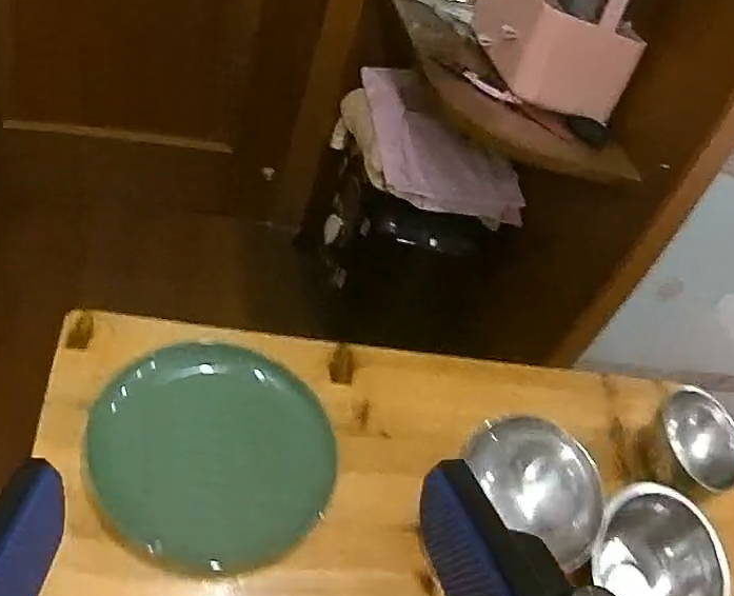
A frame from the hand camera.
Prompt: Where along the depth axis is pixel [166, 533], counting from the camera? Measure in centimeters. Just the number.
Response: 38.5

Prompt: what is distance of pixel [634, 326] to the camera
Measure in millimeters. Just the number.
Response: 1029

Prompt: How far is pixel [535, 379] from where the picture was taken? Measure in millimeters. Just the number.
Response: 595

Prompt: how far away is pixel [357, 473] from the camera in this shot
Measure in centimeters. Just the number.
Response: 47.3

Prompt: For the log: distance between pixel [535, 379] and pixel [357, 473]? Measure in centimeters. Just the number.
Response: 21.3

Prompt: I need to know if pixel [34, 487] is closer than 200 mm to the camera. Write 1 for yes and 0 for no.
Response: 1

